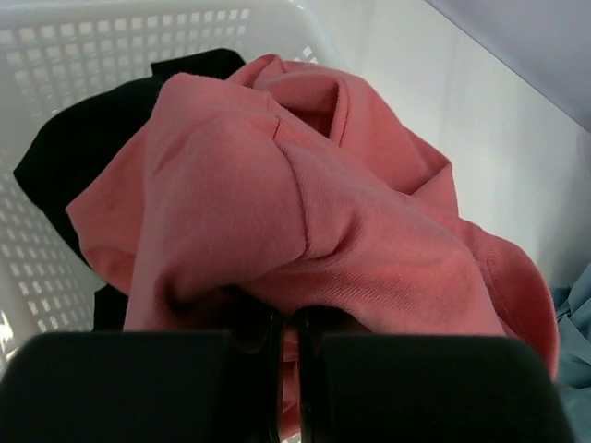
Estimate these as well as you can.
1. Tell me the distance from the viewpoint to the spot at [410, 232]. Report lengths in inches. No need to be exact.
4 inches
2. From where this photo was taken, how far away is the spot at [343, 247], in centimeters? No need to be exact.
8 centimeters
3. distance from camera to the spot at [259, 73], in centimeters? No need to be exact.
21 centimeters
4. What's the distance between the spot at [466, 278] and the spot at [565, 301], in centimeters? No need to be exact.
54 centimeters
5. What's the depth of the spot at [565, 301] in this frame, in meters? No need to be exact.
0.51 meters
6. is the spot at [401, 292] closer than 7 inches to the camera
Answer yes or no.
Yes
